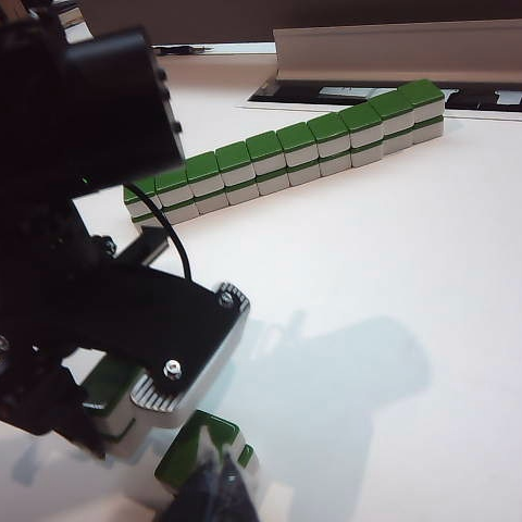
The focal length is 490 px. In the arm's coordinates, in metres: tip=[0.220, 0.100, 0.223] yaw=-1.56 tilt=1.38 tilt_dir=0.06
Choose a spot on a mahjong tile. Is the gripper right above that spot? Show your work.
Mahjong tile: pixel (110, 396)
Going straight down, the gripper lands: below the image
Offset right in the image ≈ -0.107 m
Offset up in the image ≈ 0.098 m
Image right, in the arm's axes = (cos(yaw), sin(yaw)) = (cos(-1.56), sin(-1.56)) = (0.011, -1.000)
Image up, in the arm's axes = (-sin(yaw), cos(yaw)) = (1.000, 0.011)
Move = offset right × image right + offset up × image up = -0.107 × (0.011, -1.000) + 0.098 × (1.000, 0.011) = (0.097, 0.108) m
New position = tip + move = (0.220, 0.100) + (0.097, 0.108) = (0.317, 0.208) m
Distance to move = √(0.097² + 0.108²) = 0.145 m
Lined up (within 0.02 m)? 0.145 ≥ 0.02, so no
